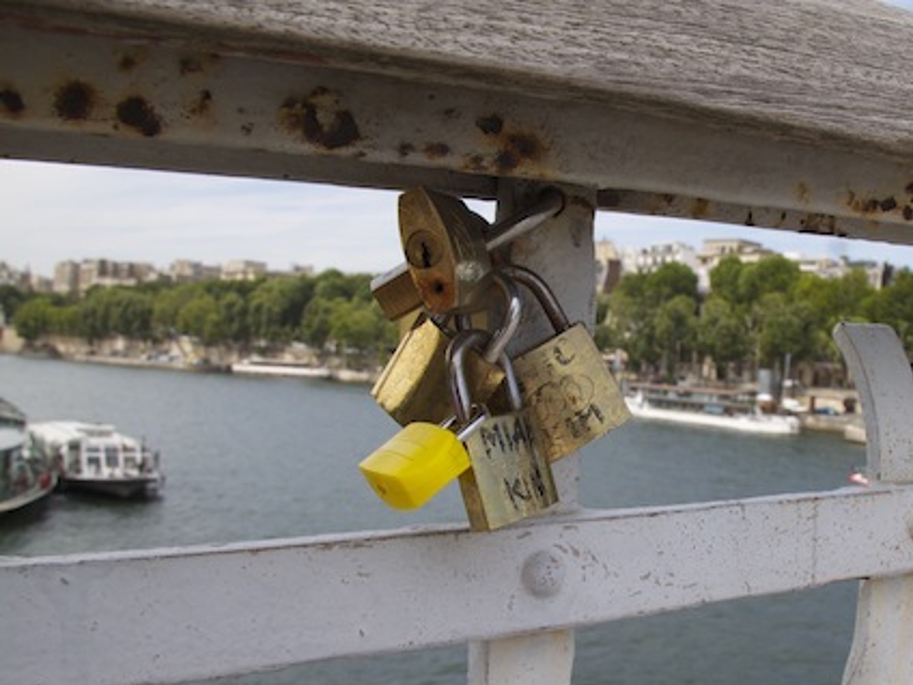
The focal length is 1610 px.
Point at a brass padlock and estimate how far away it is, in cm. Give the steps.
Pixel: (498, 449)
Edges: (468, 330), (517, 520)
Size in the image = √((517 - 468)² + (520 - 330)²) = 196 px
Real size ≈ 7.0 cm
Distance from the camera = focal length × real size / size in the image = 1610 × 7.0 / 196 = 57.5 cm
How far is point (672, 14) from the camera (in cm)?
56.6
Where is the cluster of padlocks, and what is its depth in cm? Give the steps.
Pixel: (476, 367)
Edges: (455, 199), (502, 522)
Size in the image = √((502 - 455)² + (522 - 199)²) = 326 px
Real size ≈ 11.6 cm
Distance from the camera = focal length × real size / size in the image = 1610 × 11.6 / 326 = 57.3 cm
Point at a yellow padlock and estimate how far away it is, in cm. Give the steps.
Pixel: (416, 464)
Edges: (371, 487), (476, 425)
Size in the image = √((476 - 371)² + (487 - 425)²) = 122 px
Real size ≈ 4.3 cm
Distance from the camera = focal length × real size / size in the image = 1610 × 4.3 / 122 = 56.7 cm
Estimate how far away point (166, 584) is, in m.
0.568
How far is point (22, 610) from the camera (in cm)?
56.6
